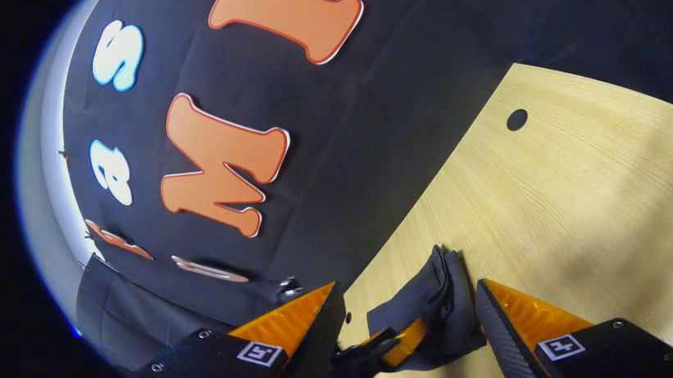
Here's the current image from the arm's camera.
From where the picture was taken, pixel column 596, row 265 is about 0.17 m away.
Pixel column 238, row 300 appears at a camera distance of 0.98 m.
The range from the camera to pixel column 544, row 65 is 0.41 m.
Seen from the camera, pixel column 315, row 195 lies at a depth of 0.63 m.
